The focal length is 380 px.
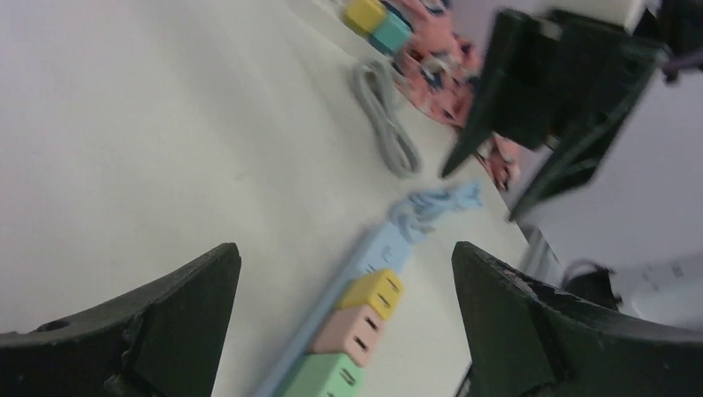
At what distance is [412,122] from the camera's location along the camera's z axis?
1.959 ft

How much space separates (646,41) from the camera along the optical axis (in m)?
0.227

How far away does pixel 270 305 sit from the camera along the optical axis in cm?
30.7

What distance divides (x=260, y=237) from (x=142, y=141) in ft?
0.387

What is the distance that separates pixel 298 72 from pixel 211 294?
388 mm

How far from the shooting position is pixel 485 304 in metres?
0.113

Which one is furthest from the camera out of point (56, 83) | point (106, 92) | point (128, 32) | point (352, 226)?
point (352, 226)

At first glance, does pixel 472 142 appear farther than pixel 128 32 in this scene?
No

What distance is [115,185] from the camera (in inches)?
10.44

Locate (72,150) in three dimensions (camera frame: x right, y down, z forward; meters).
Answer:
(-0.188, -0.033, 0.255)

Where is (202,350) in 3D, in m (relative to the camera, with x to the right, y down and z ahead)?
(-0.043, 0.044, 0.110)

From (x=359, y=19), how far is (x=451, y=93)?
23.0 cm

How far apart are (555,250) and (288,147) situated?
65.0cm

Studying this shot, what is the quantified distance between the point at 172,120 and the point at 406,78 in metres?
0.385

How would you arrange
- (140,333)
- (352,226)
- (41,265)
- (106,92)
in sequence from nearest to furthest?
(140,333)
(41,265)
(106,92)
(352,226)

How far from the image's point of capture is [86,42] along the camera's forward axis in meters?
0.294

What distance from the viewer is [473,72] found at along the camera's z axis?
2.203 ft

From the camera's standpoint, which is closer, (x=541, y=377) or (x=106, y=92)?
(x=541, y=377)

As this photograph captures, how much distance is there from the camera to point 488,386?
11.1 centimetres

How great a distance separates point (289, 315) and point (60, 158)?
0.198 m

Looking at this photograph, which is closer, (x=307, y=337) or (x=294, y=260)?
(x=307, y=337)

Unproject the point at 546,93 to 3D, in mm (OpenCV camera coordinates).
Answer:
(139, -75, 273)

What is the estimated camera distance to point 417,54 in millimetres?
634
